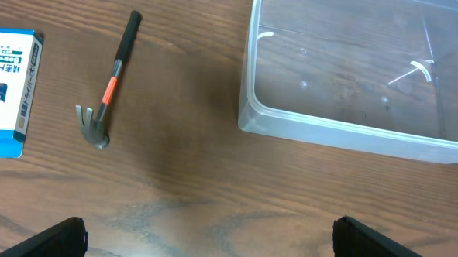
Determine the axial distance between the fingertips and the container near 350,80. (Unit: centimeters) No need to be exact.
It's 28 centimeters.
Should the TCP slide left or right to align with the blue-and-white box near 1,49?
My answer: left.
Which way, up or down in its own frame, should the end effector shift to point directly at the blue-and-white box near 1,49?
Shift up.
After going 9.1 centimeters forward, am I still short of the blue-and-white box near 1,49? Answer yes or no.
Yes.
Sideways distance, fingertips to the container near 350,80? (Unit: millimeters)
Approximately 198 millimeters right.
